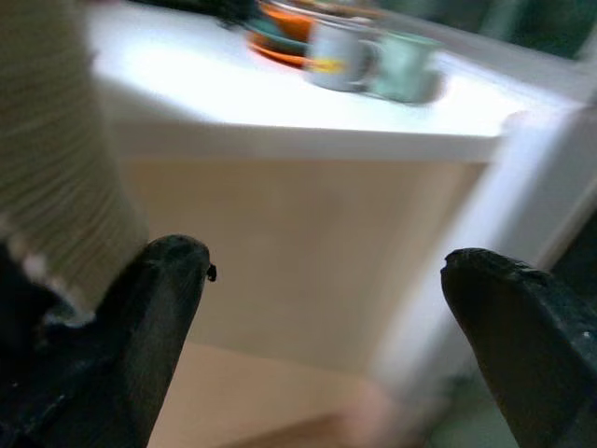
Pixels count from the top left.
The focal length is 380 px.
Point (359,408) is how far from the camera in cm?
86.4 cm
Which sits further from the lens, point (112,281) or point (388,92)?
point (388,92)
quick q: point (317,424) farther from cam than point (451,205)? (yes/no)
yes
